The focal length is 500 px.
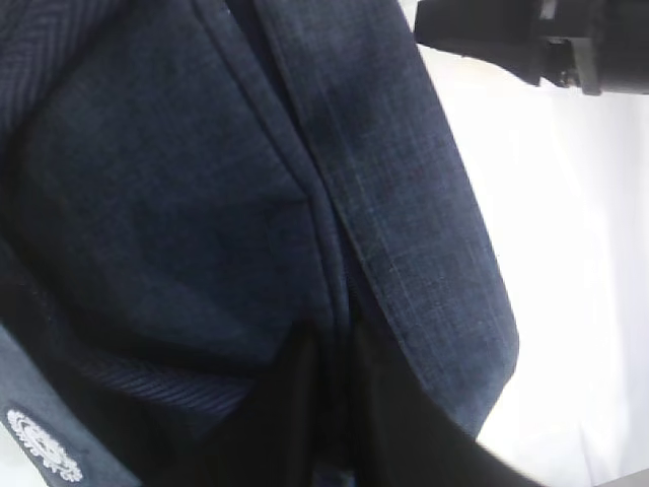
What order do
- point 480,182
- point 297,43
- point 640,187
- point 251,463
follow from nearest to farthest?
point 251,463 → point 297,43 → point 480,182 → point 640,187

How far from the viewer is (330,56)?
105 mm

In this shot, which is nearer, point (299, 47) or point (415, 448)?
point (415, 448)

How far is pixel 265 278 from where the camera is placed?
0.383ft

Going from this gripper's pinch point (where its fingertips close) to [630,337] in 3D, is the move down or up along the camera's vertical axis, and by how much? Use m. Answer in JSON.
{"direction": "down", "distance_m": 0.081}

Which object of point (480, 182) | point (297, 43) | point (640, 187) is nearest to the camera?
point (297, 43)

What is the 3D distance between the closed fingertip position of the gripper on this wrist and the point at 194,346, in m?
0.035

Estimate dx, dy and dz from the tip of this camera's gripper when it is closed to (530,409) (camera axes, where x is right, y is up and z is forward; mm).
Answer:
(177, -127, 318)

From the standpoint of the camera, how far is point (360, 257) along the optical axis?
11.0cm

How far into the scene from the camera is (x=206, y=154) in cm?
11.0

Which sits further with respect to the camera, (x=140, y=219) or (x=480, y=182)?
(x=480, y=182)

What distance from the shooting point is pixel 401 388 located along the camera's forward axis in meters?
0.089

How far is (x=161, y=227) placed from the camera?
11.9 centimetres

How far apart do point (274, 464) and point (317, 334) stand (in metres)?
0.045

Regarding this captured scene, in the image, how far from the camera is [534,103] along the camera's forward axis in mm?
446

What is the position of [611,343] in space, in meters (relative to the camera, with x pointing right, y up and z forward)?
(0.286, -0.115, 0.501)

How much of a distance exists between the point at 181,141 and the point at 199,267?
0.030m

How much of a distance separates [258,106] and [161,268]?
0.047 meters

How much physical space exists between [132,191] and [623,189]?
1.747ft

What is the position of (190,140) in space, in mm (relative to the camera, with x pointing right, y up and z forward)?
(-29, 19, 109)

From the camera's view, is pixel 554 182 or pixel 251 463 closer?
pixel 251 463

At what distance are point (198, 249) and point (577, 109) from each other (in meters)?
0.464

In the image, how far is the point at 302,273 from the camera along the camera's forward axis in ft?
0.368

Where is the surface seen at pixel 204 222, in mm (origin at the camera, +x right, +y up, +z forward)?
(-28, 1, 117)

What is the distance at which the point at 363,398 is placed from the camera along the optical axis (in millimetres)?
85

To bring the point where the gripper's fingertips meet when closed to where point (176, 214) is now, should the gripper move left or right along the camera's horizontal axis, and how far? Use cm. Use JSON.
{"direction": "left", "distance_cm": 3.7}
